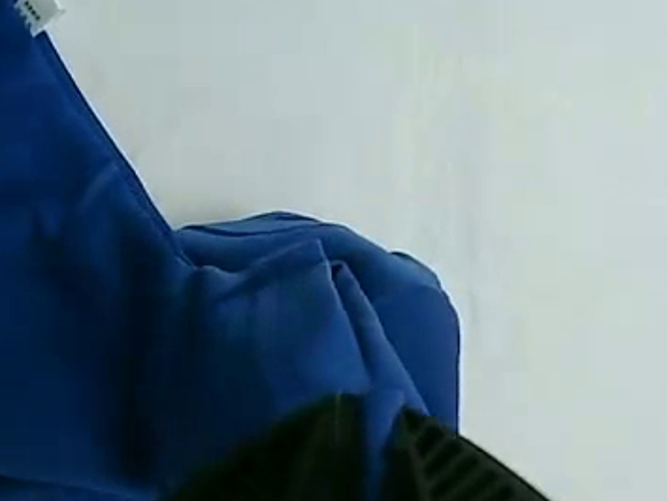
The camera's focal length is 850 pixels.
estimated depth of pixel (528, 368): 0.280 m
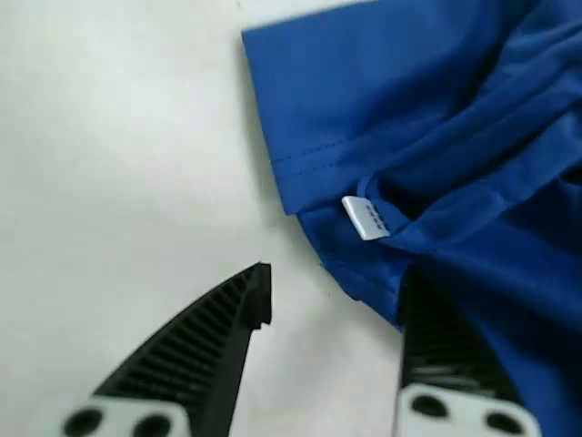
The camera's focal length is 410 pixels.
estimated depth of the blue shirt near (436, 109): 0.150 m
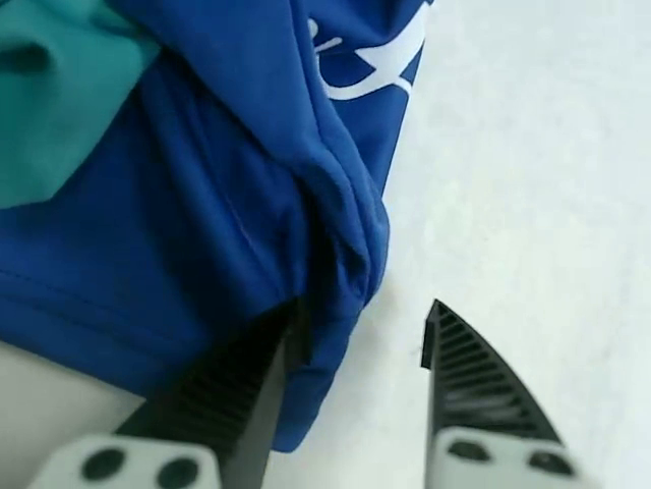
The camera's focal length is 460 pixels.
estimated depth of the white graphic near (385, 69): 0.136 m
